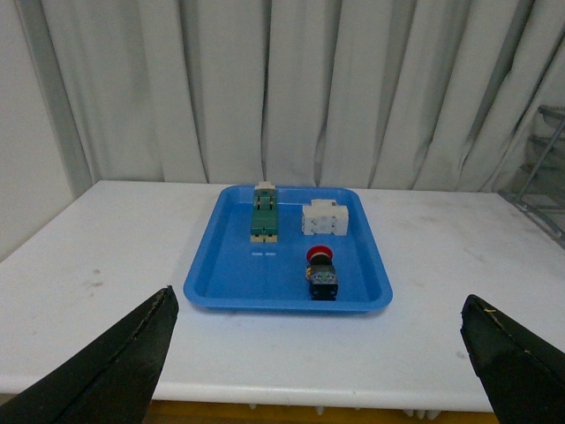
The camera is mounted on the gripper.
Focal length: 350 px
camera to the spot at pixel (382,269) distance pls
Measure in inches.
18.8 inches.
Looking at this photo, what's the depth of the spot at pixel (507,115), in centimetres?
64.8 centimetres.
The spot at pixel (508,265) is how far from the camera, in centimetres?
54.9 centimetres.
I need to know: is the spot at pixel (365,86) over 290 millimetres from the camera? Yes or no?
Yes.
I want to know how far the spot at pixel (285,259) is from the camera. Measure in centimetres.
54.4 centimetres.
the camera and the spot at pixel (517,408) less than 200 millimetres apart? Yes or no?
Yes.
